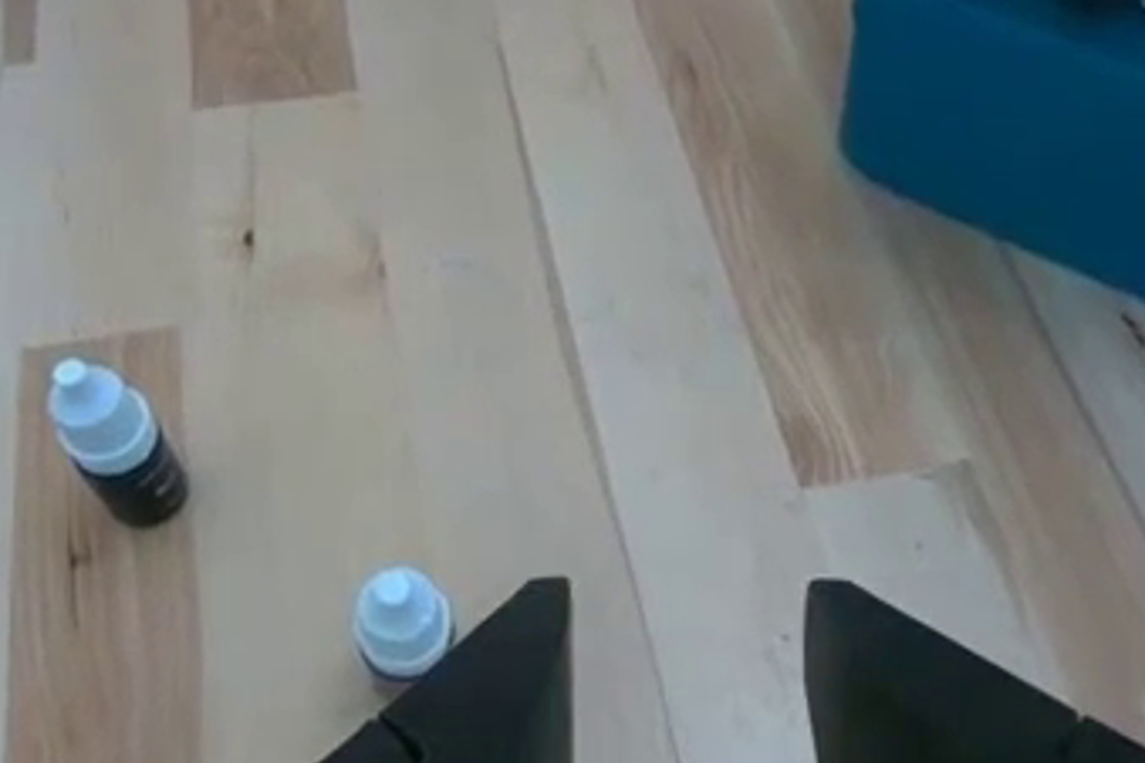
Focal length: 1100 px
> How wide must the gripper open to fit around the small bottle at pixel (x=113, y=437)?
Maybe 1.7 centimeters.
